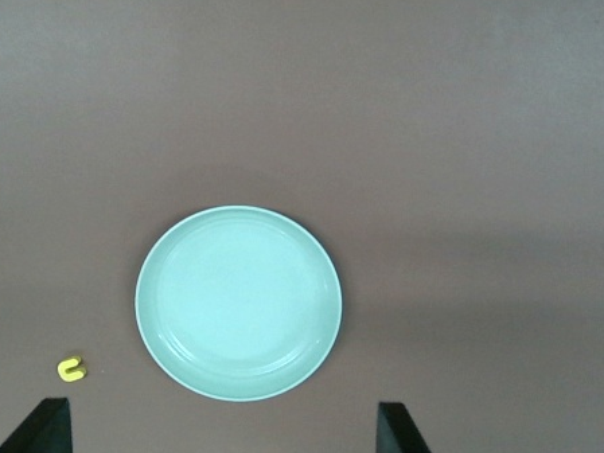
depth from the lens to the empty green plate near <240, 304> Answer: Depth: 517 mm.
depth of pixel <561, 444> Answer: Depth: 570 mm.
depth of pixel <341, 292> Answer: Depth: 496 mm.
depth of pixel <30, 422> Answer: Depth: 127 mm.
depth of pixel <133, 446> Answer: Depth: 549 mm.
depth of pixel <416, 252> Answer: Depth: 518 mm.
